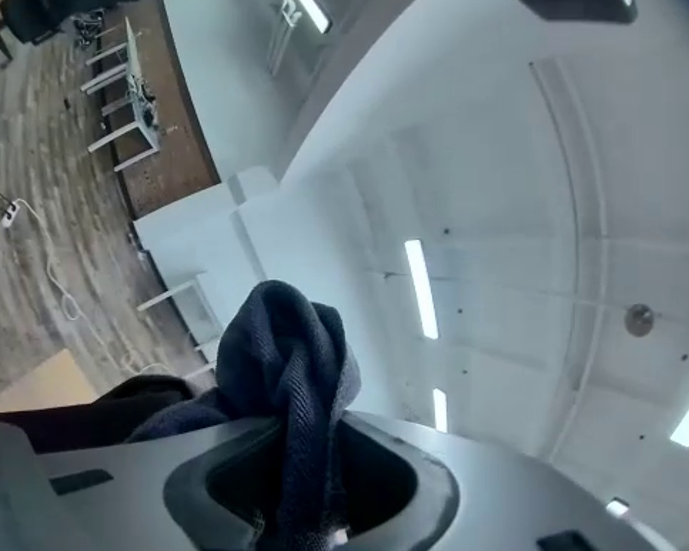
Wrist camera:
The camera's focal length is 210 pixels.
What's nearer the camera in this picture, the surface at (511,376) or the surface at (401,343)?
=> surface at (511,376)
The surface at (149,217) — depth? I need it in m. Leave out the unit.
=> 2.19
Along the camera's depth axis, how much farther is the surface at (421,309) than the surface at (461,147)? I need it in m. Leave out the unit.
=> 0.51
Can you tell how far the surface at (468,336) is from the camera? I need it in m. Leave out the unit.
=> 2.75
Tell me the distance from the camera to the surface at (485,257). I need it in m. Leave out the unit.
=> 2.26
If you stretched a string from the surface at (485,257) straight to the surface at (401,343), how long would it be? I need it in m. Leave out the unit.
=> 2.29
